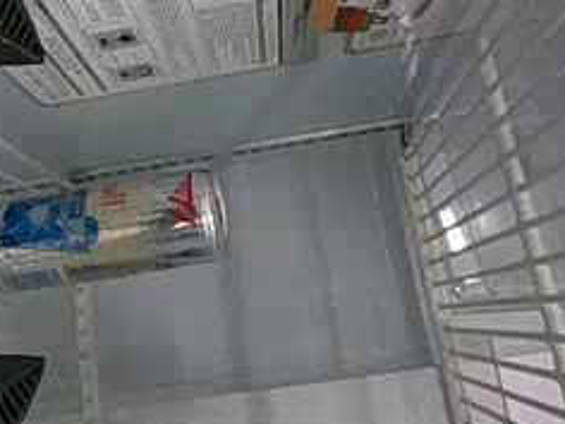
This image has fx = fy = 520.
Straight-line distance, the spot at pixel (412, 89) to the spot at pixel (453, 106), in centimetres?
3.4 cm
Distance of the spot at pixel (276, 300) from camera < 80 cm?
Yes
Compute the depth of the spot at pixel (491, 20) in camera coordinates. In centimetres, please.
25.8 cm
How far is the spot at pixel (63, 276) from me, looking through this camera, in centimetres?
27.4 cm
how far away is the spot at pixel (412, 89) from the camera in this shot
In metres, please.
0.363 m
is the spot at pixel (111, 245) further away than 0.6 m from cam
No
